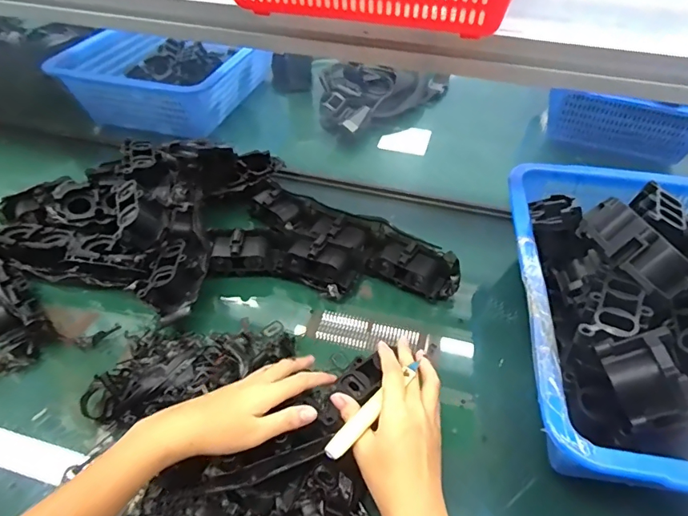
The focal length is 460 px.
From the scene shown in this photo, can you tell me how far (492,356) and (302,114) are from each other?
27.03 inches

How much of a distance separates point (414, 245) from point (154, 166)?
358 millimetres

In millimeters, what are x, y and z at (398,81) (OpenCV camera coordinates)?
(110, -354, 911)

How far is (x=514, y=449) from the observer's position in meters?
0.511

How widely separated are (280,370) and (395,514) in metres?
0.165

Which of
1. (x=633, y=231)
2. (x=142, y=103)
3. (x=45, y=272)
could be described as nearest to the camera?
(x=633, y=231)

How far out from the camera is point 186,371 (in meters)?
0.469

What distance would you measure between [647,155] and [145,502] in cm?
88.2

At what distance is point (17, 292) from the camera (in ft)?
1.723

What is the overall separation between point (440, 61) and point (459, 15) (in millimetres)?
631

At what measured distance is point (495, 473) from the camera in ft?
1.715

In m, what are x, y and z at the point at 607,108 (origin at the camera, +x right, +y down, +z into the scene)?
(0.438, -0.248, 0.741)

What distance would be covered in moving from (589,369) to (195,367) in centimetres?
36.8

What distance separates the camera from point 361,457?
0.362m

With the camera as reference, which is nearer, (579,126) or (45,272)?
(45,272)

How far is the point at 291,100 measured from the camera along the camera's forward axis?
1030 mm

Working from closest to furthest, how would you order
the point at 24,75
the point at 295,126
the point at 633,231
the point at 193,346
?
the point at 633,231 → the point at 193,346 → the point at 24,75 → the point at 295,126

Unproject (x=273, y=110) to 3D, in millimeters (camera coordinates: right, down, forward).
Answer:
(-159, -333, 1042)

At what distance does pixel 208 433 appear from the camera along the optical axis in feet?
1.176

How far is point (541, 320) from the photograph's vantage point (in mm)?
394

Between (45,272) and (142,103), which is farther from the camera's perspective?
(142,103)

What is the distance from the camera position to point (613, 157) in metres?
0.803

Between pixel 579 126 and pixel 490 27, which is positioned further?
pixel 579 126
